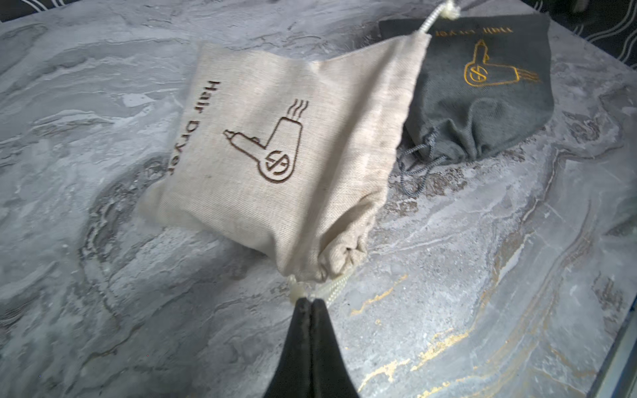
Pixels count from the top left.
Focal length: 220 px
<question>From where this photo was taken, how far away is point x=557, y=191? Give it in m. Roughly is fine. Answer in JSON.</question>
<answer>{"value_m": 0.26}</answer>
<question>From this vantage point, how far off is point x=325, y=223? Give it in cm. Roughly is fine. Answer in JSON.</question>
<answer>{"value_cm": 15}</answer>
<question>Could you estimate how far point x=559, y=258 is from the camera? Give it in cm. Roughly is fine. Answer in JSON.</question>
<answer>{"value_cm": 22}</answer>
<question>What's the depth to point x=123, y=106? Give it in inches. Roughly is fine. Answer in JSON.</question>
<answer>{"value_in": 10}</answer>
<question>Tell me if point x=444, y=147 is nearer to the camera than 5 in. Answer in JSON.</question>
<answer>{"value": false}</answer>
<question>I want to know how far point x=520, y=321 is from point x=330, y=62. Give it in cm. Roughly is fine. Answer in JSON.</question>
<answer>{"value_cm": 29}</answer>
